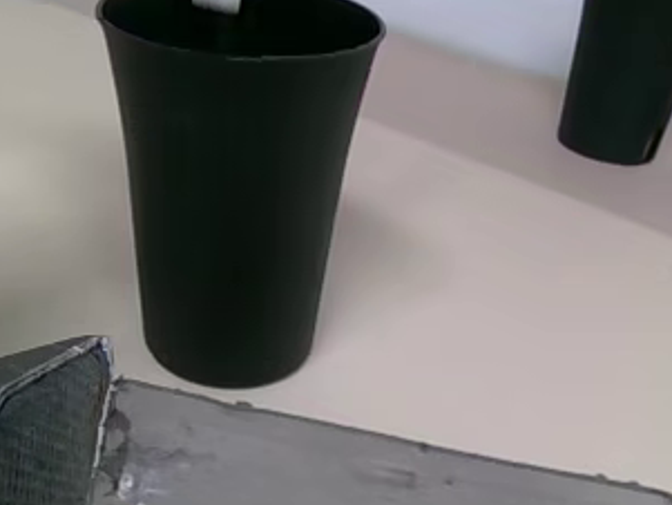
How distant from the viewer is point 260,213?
0.25 m

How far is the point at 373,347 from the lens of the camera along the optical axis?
1.049ft

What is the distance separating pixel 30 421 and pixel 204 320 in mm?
194

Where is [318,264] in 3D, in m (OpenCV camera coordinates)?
(-0.005, 0.004, 0.277)

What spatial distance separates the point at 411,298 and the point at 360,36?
0.11m

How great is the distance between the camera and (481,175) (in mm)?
476

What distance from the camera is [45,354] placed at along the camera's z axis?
0.289ft

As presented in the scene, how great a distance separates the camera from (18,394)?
74 mm

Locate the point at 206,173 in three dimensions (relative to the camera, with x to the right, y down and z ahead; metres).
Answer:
(-0.035, -0.021, 0.241)

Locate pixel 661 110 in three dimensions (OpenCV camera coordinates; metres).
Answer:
(0.186, -0.080, 0.510)

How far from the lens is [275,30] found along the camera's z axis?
294mm

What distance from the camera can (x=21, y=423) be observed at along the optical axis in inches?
2.94

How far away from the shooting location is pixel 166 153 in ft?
0.79

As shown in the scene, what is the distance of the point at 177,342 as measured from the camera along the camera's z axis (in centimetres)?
27.9
